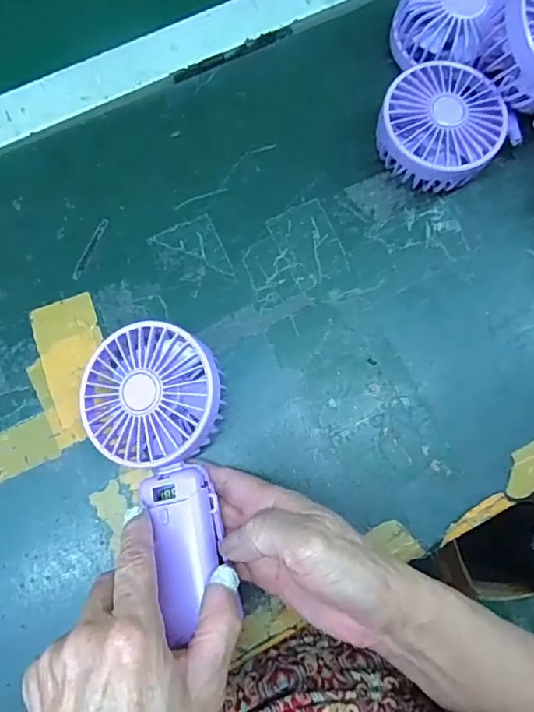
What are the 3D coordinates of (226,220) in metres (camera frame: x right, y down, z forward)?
(-0.030, -0.101, 0.379)

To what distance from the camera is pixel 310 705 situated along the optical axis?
1.023 feet

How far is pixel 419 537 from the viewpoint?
0.332m

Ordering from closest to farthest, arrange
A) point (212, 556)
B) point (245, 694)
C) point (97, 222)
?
point (212, 556) → point (245, 694) → point (97, 222)

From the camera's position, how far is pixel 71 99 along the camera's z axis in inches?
15.36

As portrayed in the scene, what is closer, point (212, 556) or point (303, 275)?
point (212, 556)

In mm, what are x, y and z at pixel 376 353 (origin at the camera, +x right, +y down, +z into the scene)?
(78, -2, 359)

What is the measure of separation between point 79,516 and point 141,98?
1.036 feet

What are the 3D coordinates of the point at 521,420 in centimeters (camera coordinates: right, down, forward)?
(17.8, 4.5, 35.4)

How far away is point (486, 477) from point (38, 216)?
0.370m

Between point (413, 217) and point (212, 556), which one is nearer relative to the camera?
point (212, 556)

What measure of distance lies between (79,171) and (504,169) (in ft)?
1.076

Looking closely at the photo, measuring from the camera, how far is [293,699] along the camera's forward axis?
0.315 metres

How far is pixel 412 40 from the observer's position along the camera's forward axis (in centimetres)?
38.6

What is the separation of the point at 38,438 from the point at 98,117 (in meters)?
0.248

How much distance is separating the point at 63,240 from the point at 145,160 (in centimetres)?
8.9

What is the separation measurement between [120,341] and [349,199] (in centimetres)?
20.4

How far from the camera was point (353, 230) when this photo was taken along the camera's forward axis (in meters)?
0.380

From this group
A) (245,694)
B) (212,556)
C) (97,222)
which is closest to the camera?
(212,556)

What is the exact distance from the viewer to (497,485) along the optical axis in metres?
0.341

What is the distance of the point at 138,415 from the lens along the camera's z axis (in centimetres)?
29.4

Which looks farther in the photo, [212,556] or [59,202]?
[59,202]

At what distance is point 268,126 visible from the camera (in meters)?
0.404
